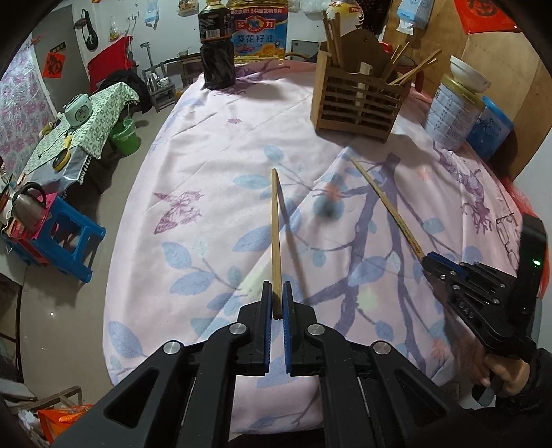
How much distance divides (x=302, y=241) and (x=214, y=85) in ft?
1.490

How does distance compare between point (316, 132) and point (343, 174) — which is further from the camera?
point (316, 132)

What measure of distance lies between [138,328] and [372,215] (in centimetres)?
30.0

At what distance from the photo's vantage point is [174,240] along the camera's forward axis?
0.220 metres

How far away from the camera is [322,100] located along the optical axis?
275 mm

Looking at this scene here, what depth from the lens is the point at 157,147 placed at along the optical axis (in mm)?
295

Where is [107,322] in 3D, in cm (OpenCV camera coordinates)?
(-19.0, 9.8, 16.4)

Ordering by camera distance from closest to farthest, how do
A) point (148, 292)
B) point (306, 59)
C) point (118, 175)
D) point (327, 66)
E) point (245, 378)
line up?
point (245, 378) < point (148, 292) < point (327, 66) < point (306, 59) < point (118, 175)

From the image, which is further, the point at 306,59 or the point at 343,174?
the point at 306,59

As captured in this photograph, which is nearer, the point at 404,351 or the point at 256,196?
the point at 404,351

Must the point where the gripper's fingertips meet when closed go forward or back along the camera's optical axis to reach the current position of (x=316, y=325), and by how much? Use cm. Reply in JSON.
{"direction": "back", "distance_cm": 5.0}

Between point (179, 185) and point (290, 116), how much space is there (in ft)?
0.781

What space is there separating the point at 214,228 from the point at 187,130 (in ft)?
0.705

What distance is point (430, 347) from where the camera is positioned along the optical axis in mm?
165

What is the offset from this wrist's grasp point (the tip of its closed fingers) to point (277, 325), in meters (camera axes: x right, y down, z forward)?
(0.001, 0.049, 0.055)

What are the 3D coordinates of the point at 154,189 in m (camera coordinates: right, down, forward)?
(-0.167, -0.062, 0.249)

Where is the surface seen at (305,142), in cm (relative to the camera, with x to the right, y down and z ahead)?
(4.4, -14.7, 31.3)

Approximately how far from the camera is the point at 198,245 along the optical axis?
220 millimetres

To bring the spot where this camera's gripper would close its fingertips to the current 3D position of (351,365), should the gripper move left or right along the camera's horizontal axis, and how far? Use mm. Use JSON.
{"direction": "right", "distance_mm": 25}

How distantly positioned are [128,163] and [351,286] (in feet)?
5.912

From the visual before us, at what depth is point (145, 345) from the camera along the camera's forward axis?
0.517 ft

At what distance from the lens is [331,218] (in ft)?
0.806

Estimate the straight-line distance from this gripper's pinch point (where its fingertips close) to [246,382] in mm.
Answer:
99

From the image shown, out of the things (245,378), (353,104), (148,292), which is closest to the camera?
(245,378)

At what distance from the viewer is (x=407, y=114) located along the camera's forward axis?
410mm

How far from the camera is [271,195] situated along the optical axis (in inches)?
10.12

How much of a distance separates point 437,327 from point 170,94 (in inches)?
103.42
